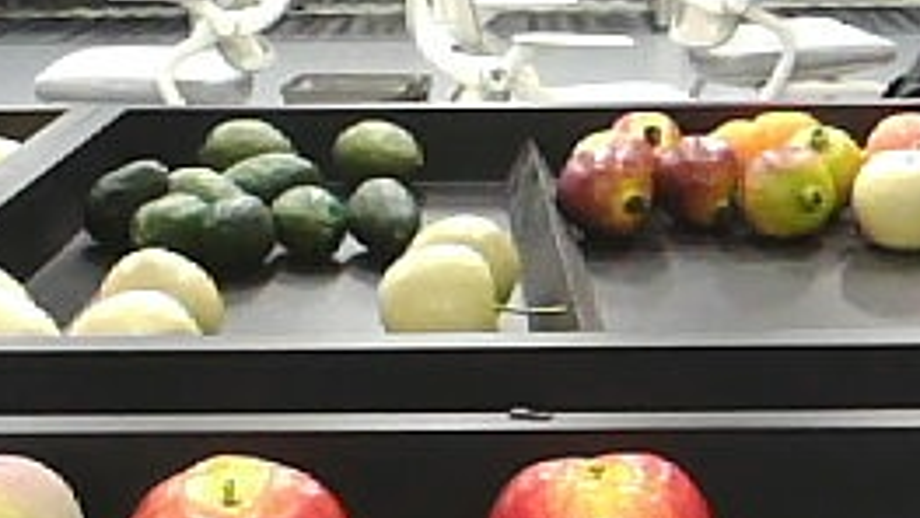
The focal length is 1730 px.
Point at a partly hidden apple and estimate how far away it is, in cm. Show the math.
Location: (907, 197)
Edge pixels: (907, 148), (907, 250)
Span in the image = 250 - 148 = 102 px
Physical span ≈ 7.8 cm
Depth = focal length × physical span / span in the image = 1730 × 7.8 / 102 = 132.3 cm
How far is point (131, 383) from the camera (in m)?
0.927
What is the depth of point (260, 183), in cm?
142.8
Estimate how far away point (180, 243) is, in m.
1.303
